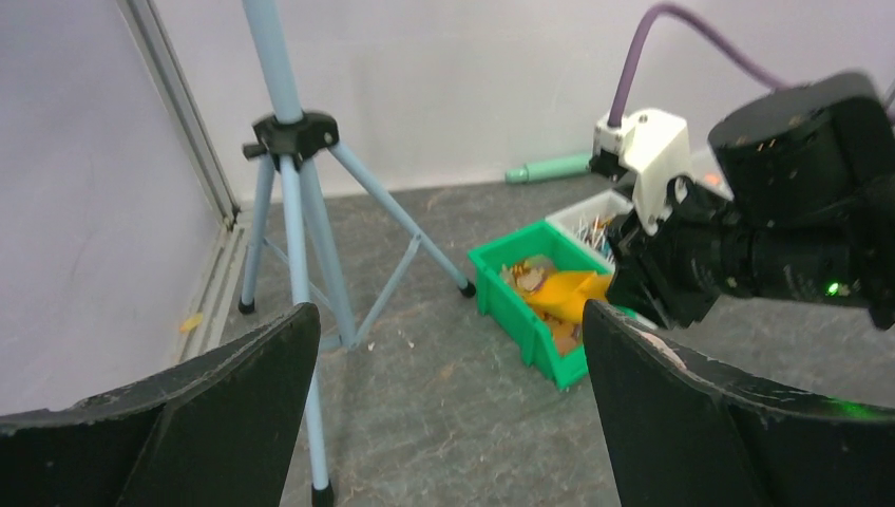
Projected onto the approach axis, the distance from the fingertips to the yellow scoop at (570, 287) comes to 21.3 cm.
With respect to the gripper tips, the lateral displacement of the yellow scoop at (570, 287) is 13.2 cm to the right.
